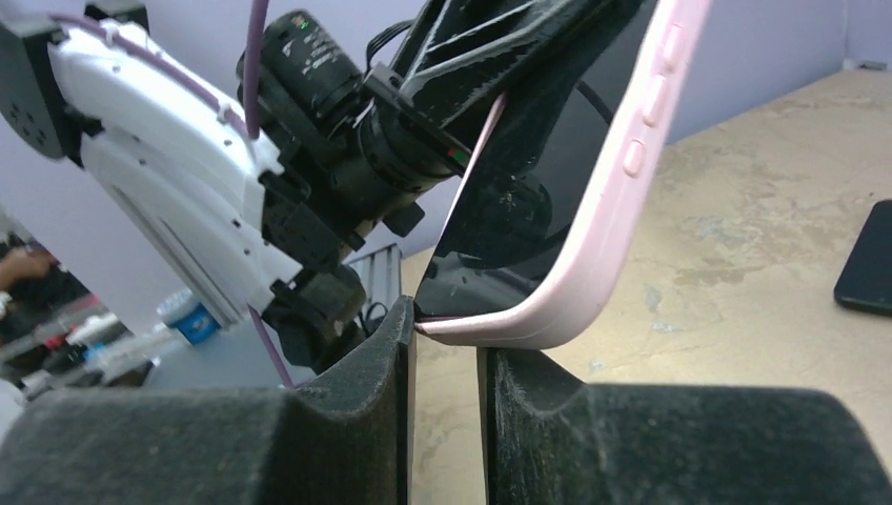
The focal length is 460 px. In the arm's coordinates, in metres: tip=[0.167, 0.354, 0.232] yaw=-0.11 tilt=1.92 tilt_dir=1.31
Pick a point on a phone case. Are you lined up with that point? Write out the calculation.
Phone case: at (605, 199)
Spot straight below the gripper: below the image
Offset right in the image ≈ 0.049 m
Offset up in the image ≈ -0.048 m (measured in the arm's xy plane; from this camera angle, the point appears above the landing spot)
Image right, in the arm's axes = (cos(yaw), sin(yaw)) = (cos(-0.11), sin(-0.11)) = (0.994, -0.110)
Image up, in the arm's axes = (-sin(yaw), cos(yaw)) = (0.110, 0.994)
Move = offset right × image right + offset up × image up = 0.049 × (0.994, -0.110) + (-0.048) × (0.110, 0.994) = (0.043, -0.053) m
Target = tip + move = (0.167, 0.354) + (0.043, -0.053) = (0.210, 0.301) m
Length of the move = √(0.043² + (-0.053)²) = 0.068 m
Lined up (within 0.02 m)? 0.068 ≥ 0.02, so no
